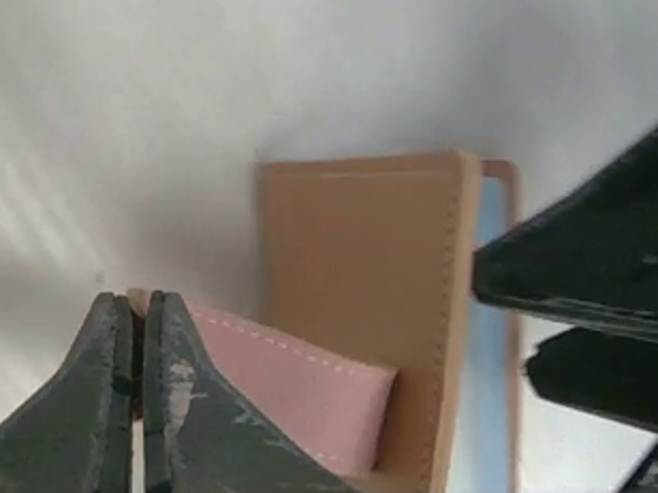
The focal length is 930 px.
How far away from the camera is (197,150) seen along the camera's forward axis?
22.4cm

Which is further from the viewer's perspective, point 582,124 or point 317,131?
point 582,124

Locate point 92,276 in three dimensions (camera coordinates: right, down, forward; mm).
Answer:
(-55, 7, 209)

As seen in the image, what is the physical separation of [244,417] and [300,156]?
15.4cm

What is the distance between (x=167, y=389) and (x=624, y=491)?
0.884 feet

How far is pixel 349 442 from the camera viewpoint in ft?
0.568

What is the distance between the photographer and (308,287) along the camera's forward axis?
0.714 ft

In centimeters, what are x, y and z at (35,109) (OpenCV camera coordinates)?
(-6.5, -3.0, 19.7)

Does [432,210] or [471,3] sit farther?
[471,3]

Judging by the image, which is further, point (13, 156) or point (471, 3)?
point (471, 3)

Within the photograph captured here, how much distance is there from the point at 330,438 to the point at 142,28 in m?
0.105

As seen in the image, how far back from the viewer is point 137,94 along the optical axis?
0.212m

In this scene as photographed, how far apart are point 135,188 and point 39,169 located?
0.080 ft

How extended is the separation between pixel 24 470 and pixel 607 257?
154mm

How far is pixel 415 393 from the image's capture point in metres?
0.179

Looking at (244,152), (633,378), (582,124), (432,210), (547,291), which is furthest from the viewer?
(582,124)

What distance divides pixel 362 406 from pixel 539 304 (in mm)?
55

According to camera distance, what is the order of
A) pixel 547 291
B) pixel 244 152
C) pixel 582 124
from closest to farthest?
pixel 547 291, pixel 244 152, pixel 582 124

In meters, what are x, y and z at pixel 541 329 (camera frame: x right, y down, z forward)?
(0.064, 0.025, 0.305)

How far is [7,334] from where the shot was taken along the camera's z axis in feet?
0.645

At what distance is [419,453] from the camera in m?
0.174

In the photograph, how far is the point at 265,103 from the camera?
0.770 feet

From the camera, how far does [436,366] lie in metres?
0.176
